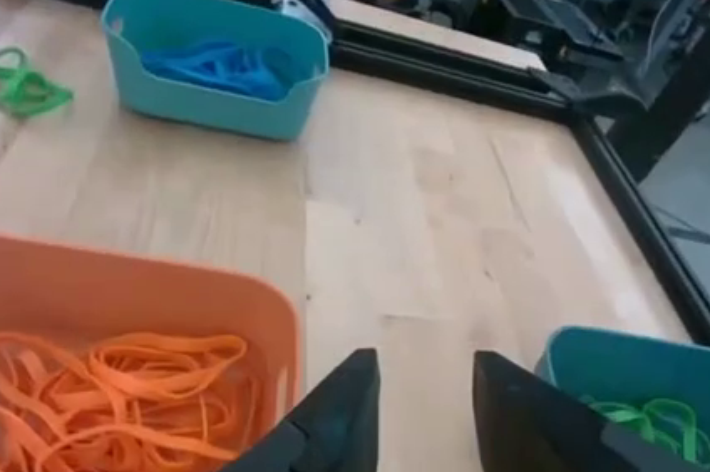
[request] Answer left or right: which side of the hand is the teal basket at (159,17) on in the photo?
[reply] left
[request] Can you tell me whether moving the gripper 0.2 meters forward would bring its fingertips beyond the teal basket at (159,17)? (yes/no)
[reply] no
